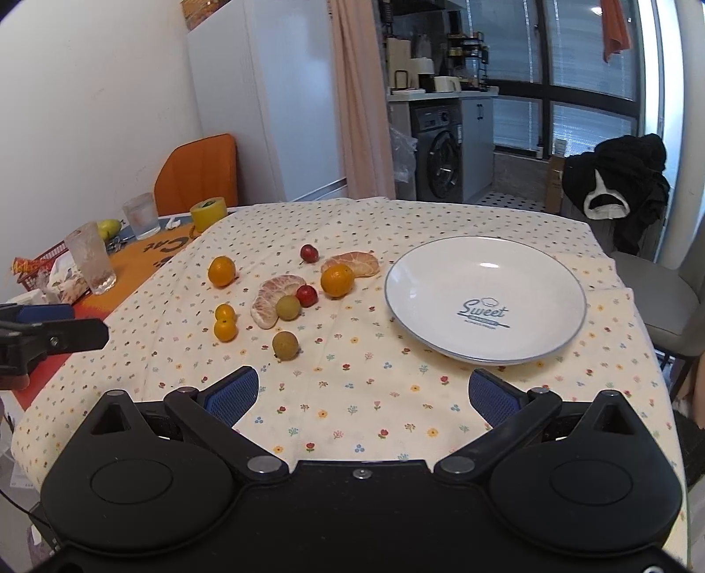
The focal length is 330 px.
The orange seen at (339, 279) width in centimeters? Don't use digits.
four centimetres

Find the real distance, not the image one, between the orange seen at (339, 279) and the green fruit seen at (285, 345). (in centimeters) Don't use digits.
ten centimetres

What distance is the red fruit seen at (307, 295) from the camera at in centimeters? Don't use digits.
thirty-seven centimetres

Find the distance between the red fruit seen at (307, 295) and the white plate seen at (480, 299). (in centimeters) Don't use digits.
nineteen centimetres

